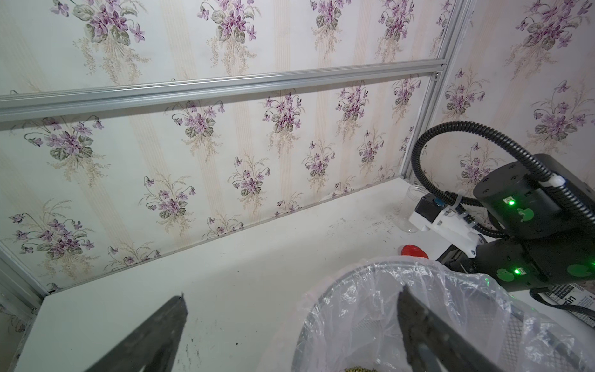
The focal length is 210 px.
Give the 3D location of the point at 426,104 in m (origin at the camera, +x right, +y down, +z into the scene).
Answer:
(0.477, -0.284, 0.804)

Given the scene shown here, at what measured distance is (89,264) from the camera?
0.503m

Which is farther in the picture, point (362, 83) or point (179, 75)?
point (362, 83)

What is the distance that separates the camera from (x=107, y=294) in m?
0.466

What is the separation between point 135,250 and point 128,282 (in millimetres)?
79

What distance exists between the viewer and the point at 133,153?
1.458 ft

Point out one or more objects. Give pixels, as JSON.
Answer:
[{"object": "printed can", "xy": [572, 298]}]

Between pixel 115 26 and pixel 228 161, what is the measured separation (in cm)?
30.7

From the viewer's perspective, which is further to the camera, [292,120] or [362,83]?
[362,83]

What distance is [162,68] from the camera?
1.328 feet

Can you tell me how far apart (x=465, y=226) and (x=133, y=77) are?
1.947 feet

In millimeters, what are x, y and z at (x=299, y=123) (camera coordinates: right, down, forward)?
(6, -168, 610)

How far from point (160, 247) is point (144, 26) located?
47.6cm

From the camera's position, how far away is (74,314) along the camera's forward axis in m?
0.435

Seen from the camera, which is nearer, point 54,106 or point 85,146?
point 54,106

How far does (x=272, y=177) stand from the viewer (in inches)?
25.50

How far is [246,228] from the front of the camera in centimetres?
67.0

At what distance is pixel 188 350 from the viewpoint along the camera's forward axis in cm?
39.8
